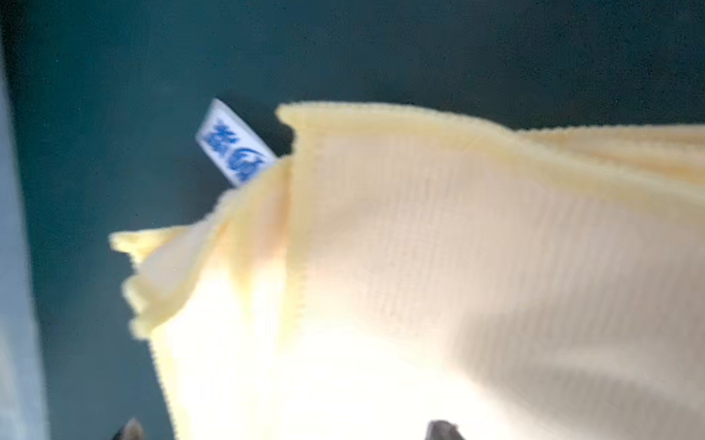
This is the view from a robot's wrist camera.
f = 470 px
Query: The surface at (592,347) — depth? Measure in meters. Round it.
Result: approximately 0.11 m
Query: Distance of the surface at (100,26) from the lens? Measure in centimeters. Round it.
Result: approximately 13 cm
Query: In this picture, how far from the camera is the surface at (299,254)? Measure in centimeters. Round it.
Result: approximately 12 cm
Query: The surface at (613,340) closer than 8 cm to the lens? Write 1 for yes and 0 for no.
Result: 0
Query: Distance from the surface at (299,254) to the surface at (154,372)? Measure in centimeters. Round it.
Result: approximately 8 cm
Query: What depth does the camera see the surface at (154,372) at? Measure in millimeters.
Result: approximately 159 mm
